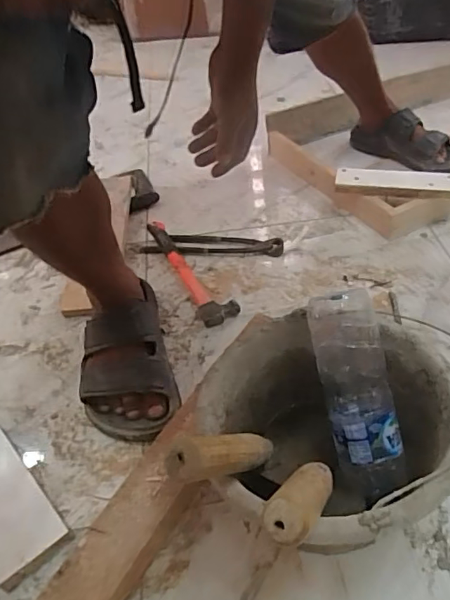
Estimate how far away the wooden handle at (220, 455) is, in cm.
38.7
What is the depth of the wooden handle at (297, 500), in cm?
35.1
